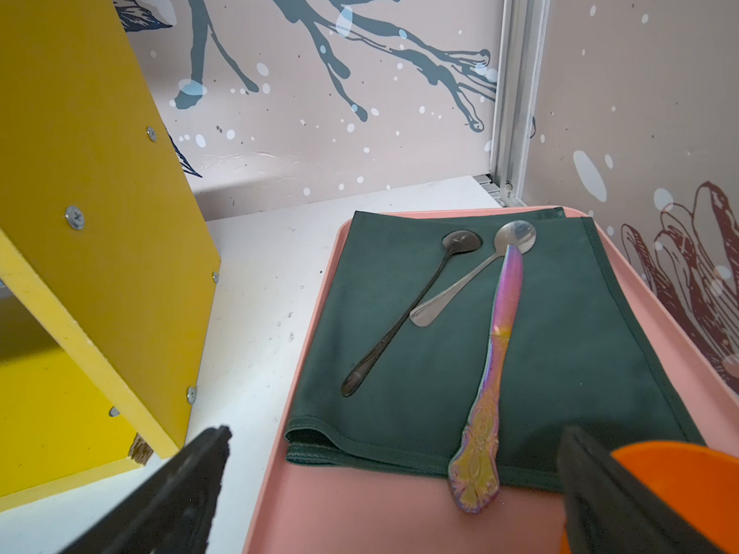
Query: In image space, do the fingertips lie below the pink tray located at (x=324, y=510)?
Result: No.
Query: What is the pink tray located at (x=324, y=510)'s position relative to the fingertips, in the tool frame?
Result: You'd move 3.5 cm to the left, 10.7 cm down and 4.0 cm forward.
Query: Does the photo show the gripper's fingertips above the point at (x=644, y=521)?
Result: Yes.
